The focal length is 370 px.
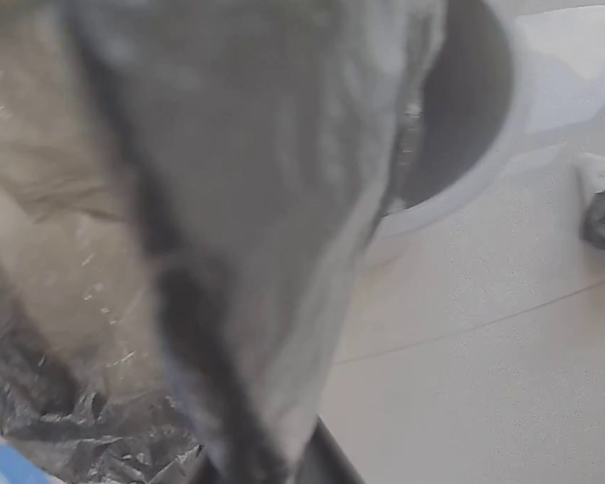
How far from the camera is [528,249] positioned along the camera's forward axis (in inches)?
15.27

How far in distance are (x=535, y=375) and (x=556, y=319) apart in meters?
0.07

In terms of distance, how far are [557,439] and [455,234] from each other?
25.8 cm

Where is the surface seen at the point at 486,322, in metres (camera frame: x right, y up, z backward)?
(0.201, -0.089, -0.380)

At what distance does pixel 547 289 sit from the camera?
37.4 cm

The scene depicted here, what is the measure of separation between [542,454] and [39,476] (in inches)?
17.79

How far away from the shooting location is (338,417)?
38.1cm

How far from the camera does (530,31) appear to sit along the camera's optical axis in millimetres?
434

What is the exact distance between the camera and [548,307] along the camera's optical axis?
0.37 meters

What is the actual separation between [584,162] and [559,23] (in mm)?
239

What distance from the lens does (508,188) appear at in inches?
15.96

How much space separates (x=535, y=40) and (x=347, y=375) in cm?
51.2

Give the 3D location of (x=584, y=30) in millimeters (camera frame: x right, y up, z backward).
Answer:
(431, 301, -422)

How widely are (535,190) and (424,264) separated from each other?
16.5cm

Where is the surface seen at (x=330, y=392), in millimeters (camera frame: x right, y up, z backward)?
(32, -164, -391)

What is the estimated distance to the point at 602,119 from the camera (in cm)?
39.2

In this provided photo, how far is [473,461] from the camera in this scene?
34.7 centimetres

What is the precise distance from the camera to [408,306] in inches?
15.69
